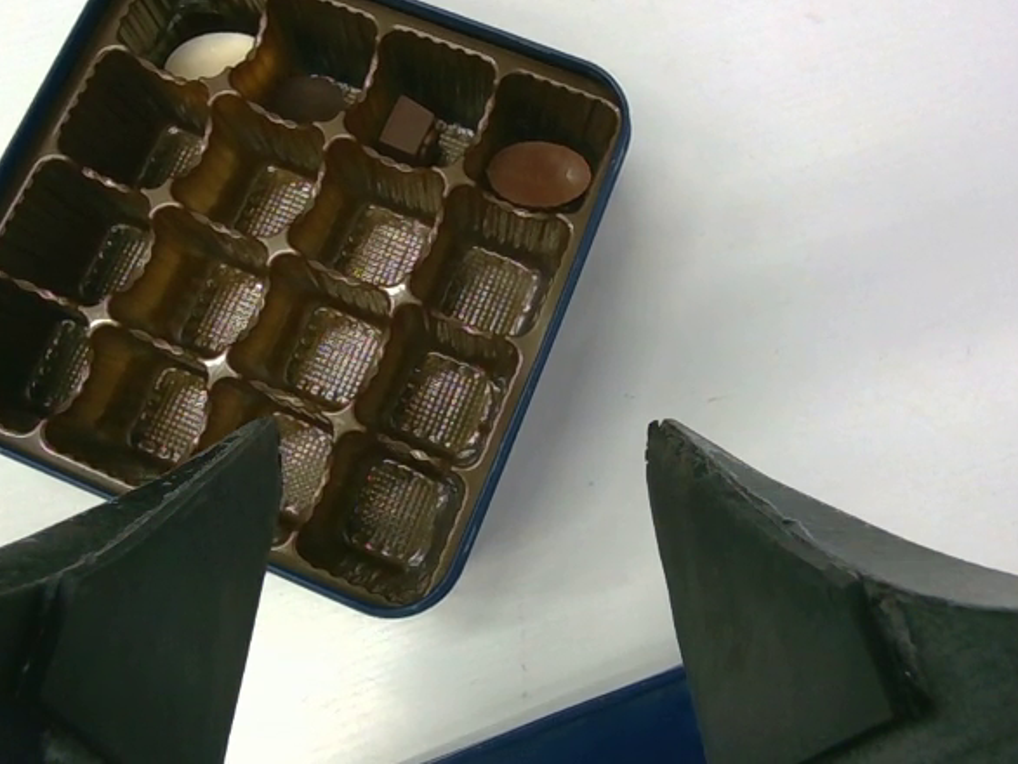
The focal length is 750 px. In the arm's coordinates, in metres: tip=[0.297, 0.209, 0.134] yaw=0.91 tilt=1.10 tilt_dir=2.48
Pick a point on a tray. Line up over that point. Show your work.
Tray: pixel (230, 264)
Where the gripper would land: (463, 459)
Error right in the picture ~ -0.087 m
Error up in the picture ~ 0.074 m
Picture right, in the arm's axes = (cos(yaw), sin(yaw)) = (cos(0.91), sin(0.91)) = (0.614, 0.790)
Picture up, in the arm's axes = (-sin(yaw), cos(yaw)) = (-0.790, 0.614)
Move = error right * picture right + error up * picture up = -0.087 * (0.614, 0.790) + 0.074 * (-0.790, 0.614) = (-0.112, -0.023) m
Goal = tip + move = (0.297, 0.209) + (-0.112, -0.023) = (0.185, 0.186) m
Distance to move = sqrt((-0.112)**2 + (-0.023)**2) = 0.114 m
Lined up to begin with (within 0.02 m)? 0.114 >= 0.02, so no
